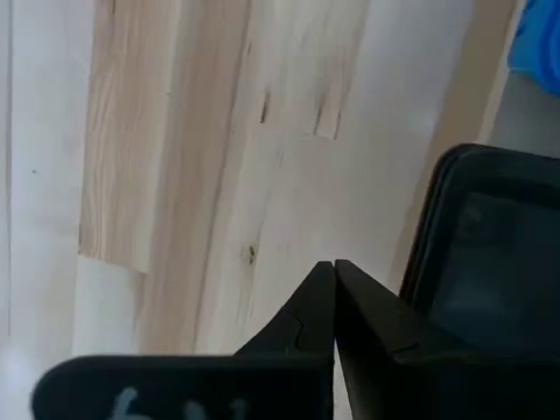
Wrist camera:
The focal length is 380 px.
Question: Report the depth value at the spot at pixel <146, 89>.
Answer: approx. 20 centimeters

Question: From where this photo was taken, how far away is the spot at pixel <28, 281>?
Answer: approx. 24 centimeters

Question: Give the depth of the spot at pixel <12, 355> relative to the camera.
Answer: approx. 26 centimeters

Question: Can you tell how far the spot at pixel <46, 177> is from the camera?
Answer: approx. 22 centimeters

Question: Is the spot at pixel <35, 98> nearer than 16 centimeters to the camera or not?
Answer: no

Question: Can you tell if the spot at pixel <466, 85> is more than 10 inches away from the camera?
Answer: no

